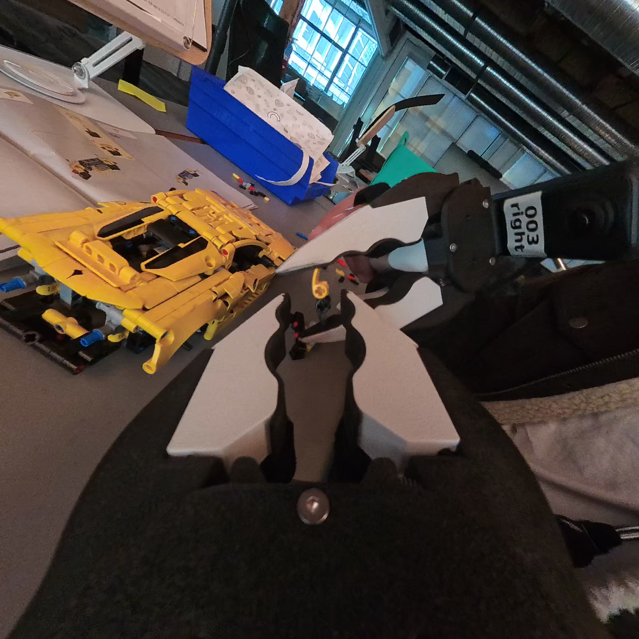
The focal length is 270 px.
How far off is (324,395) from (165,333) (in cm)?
14.6

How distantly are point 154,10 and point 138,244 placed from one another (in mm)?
354

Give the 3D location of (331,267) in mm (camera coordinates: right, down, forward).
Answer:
(21, -90, 462)

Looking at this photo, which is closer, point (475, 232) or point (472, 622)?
point (472, 622)

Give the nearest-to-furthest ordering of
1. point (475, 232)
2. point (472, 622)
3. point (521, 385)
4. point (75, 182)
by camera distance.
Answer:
point (472, 622) → point (475, 232) → point (75, 182) → point (521, 385)

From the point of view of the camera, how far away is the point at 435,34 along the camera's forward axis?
14.761 ft

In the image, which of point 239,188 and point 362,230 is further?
point 239,188

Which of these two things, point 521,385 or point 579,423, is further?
point 521,385

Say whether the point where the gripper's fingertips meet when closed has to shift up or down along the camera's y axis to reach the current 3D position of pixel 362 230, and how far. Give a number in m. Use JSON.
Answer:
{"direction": "up", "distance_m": 0.036}

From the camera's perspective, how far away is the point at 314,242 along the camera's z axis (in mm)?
146

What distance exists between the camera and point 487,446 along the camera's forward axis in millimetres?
64

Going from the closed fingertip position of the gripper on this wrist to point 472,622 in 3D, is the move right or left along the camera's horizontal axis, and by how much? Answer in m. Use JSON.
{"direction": "right", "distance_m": 0.021}

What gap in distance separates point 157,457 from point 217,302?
0.14m

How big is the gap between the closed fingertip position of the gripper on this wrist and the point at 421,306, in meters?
0.07

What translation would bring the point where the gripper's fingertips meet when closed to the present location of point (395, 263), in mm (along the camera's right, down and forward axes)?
(56, -27, 47)

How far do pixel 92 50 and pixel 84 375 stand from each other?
4.12 meters

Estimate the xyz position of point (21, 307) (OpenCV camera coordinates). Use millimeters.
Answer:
(-163, -7, 147)

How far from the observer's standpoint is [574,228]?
0.14 meters

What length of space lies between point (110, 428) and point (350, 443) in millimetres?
155

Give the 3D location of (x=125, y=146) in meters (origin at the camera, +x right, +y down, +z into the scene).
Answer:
(-0.253, -0.225, 0.350)

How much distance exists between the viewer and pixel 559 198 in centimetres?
14.4

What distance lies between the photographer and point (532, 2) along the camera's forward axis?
3.29 meters

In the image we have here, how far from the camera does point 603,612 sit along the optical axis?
0.17 metres

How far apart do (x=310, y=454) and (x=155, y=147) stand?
478mm

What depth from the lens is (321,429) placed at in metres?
0.22

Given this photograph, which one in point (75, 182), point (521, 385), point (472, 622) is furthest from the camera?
point (521, 385)

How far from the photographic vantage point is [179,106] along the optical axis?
62.5 cm
